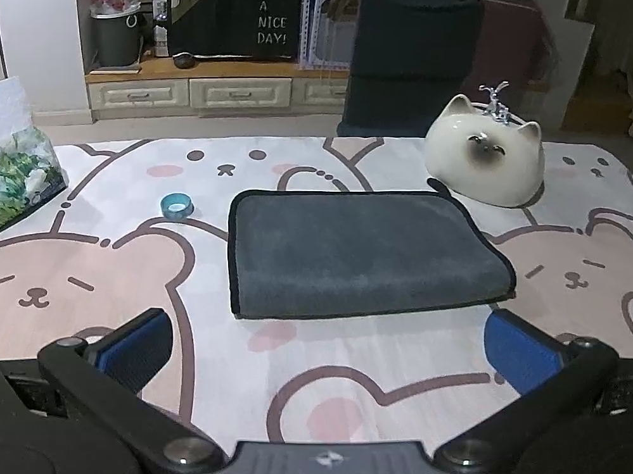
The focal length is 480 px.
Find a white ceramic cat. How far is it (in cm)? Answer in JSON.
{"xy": [485, 162], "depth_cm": 60.0}
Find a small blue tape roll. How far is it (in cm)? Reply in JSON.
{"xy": [176, 205], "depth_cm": 55.7}
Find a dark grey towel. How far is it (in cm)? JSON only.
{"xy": [362, 254], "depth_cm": 51.4}
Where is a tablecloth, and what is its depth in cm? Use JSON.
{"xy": [45, 286], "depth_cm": 43.6}
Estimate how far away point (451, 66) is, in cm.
136.5
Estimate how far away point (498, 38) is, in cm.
194.4
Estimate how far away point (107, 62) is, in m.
2.034
